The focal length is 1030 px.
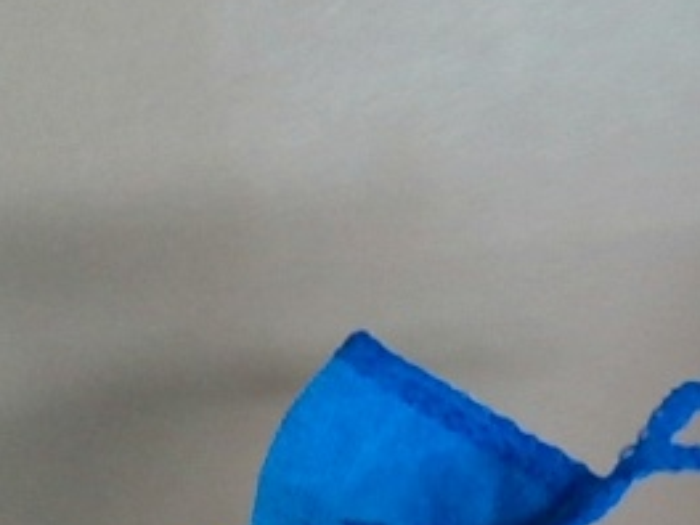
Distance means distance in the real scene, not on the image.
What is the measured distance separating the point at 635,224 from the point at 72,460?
182mm

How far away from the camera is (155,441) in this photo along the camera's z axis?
0.31m

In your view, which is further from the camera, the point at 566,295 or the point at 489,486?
the point at 566,295

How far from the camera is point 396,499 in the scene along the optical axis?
0.513 ft

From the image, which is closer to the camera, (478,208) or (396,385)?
(396,385)

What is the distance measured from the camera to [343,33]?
0.970 feet

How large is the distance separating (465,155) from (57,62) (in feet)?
0.38

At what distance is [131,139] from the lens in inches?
11.71

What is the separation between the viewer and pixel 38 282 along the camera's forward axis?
301 mm

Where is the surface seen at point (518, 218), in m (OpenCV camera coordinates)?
(0.050, -0.012, 0.304)

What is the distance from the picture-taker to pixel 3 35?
29.2cm

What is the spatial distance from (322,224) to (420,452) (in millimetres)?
151

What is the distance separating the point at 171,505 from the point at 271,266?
80 mm

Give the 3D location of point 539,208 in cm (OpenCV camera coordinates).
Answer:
(5.6, -1.6, 30.4)

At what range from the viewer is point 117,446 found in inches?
12.15

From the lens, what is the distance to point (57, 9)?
0.959 ft

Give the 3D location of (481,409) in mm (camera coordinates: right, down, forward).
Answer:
(21, 23, 159)

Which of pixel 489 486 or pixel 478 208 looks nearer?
pixel 489 486

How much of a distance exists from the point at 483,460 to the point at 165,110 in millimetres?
173

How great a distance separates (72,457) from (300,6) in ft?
0.48

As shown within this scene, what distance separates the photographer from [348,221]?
0.30 meters
